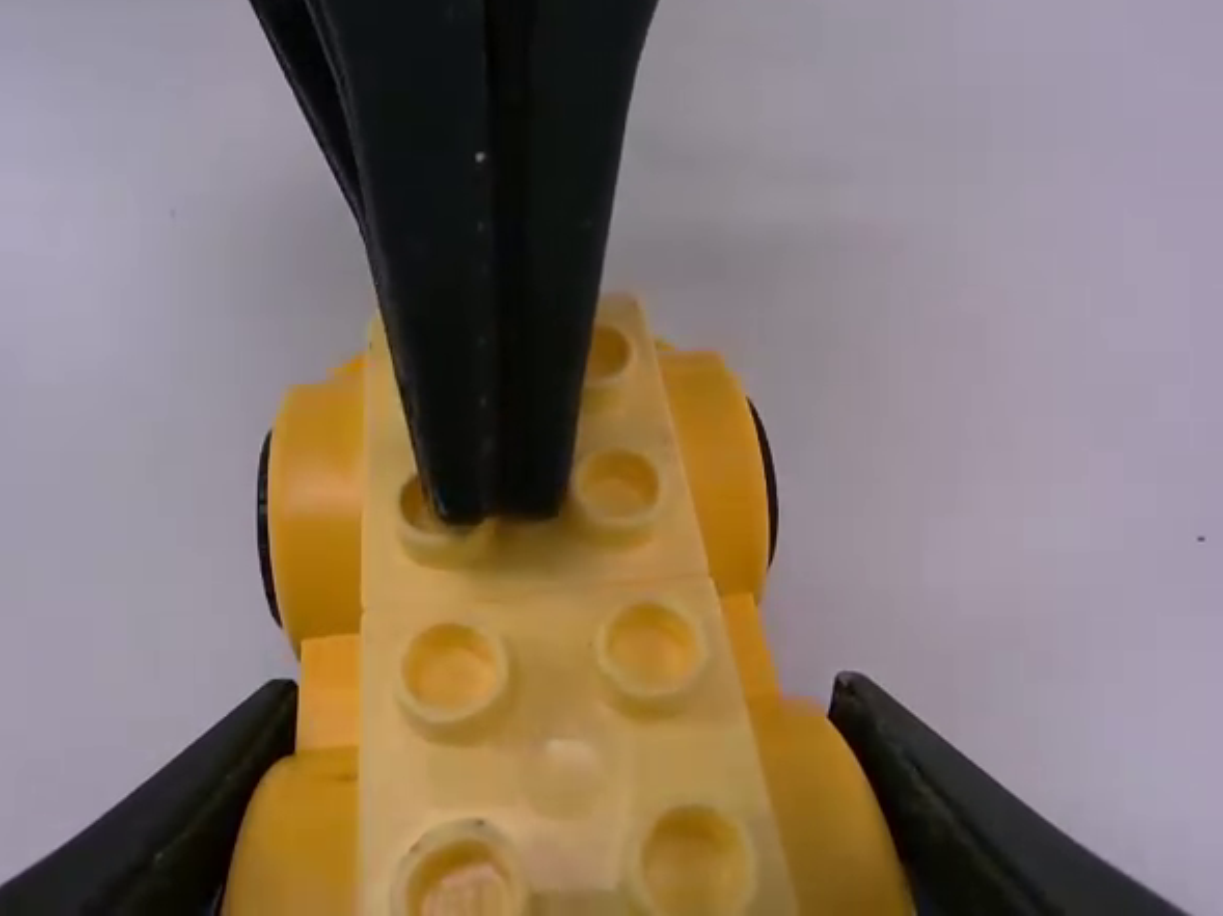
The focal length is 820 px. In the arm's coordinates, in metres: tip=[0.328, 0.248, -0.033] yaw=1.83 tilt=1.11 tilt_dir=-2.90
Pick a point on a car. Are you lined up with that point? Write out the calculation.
Car: pixel (318, 509)
Where the gripper would land if lowered vertically: (567, 725)
Error right in the picture ≈ -0.026 m
Error up in the picture ≈ 0.014 m
Picture right, in the arm's axes = (cos(yaw), sin(yaw)) = (cos(1.83), sin(1.83)) = (-0.256, 0.967)
Picture up, in the arm's axes = (-sin(yaw), cos(yaw)) = (-0.967, -0.256)
Move = error right * picture right + error up * picture up = -0.026 * (-0.256, 0.967) + 0.014 * (-0.967, -0.256) = (-0.007, -0.029) m
Target = tip + move = (0.328, 0.248) + (-0.007, -0.029) = (0.321, 0.219) m
Length of the move = sqrt((-0.007)^2 + (-0.029)^2) = 0.030 m
Lined up (within 0.02 m)? 0.030 >= 0.02, so no
